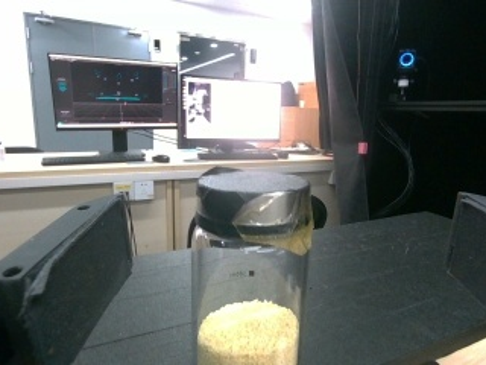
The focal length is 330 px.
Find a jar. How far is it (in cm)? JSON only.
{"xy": [251, 236], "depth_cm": 13.7}
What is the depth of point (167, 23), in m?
4.23
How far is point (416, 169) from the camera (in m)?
1.51
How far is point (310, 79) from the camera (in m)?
5.13
